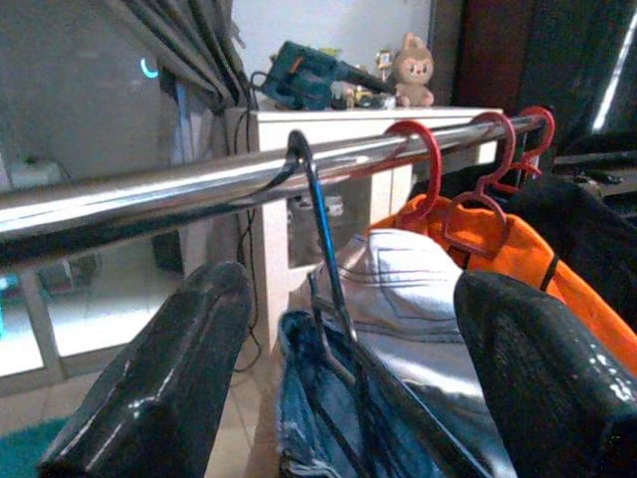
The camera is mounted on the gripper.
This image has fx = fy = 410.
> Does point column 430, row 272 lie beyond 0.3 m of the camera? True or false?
false
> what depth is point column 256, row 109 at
0.991 m
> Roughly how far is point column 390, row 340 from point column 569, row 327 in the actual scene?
0.147 m
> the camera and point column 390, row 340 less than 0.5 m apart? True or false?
true
